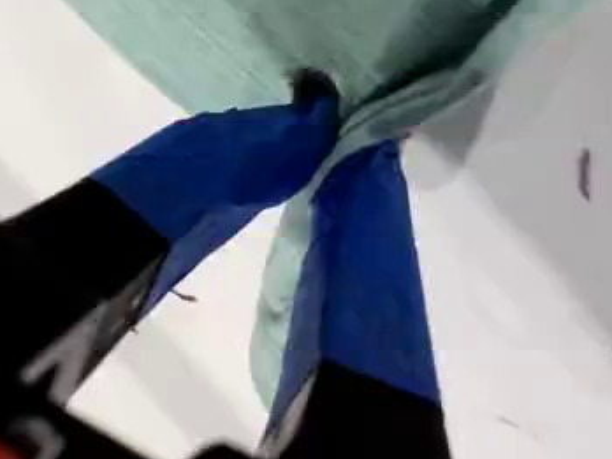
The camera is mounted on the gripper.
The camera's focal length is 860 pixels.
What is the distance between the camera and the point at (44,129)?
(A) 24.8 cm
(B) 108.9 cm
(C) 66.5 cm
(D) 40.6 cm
(A) 24.8 cm

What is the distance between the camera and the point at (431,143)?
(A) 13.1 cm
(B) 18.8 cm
(B) 18.8 cm

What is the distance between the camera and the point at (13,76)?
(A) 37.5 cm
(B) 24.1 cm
(B) 24.1 cm

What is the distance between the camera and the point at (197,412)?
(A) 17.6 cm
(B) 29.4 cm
(B) 29.4 cm

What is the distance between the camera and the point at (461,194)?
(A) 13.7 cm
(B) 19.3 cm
(B) 19.3 cm

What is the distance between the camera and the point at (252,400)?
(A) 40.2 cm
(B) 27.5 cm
(B) 27.5 cm

